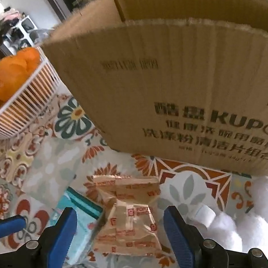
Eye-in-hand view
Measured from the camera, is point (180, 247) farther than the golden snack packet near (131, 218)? no
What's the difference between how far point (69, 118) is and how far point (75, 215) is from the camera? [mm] 169 mm
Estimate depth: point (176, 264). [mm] 132 mm
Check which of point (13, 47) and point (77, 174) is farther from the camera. point (13, 47)
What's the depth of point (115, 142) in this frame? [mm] 190 mm
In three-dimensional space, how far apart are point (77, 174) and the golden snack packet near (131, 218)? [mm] 105 mm
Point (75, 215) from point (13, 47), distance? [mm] 1989 mm
